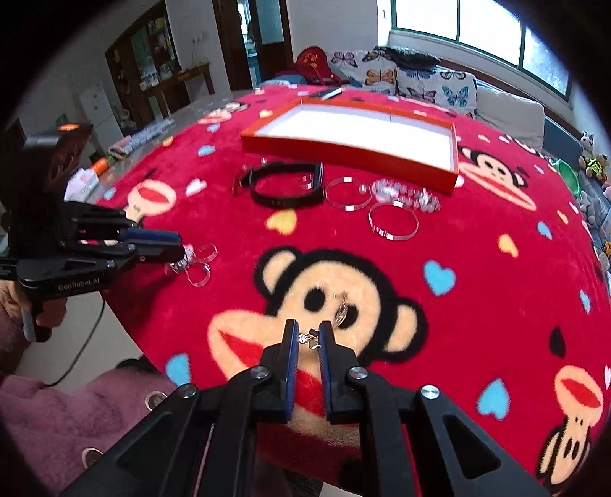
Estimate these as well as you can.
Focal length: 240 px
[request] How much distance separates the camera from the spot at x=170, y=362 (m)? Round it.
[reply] Around 0.15 m.
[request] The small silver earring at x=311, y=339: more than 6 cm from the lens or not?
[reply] yes
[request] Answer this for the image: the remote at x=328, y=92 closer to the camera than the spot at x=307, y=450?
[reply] no
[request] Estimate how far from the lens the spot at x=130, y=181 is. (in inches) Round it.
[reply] The depth is 13 in.
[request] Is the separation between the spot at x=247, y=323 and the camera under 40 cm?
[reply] yes
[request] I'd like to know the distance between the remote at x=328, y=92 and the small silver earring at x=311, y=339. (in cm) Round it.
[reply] About 55 cm apart.
